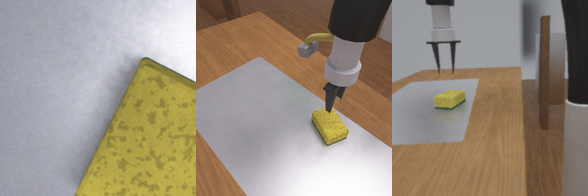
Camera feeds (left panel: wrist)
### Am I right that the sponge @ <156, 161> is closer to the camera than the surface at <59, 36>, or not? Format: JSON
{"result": true}

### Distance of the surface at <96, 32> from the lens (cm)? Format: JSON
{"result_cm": 21.3}

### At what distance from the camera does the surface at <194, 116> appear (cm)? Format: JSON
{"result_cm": 17.7}

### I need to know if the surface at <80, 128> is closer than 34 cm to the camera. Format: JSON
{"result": true}

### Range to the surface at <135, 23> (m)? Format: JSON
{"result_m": 0.209}

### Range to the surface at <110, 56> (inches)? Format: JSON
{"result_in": 8.4}

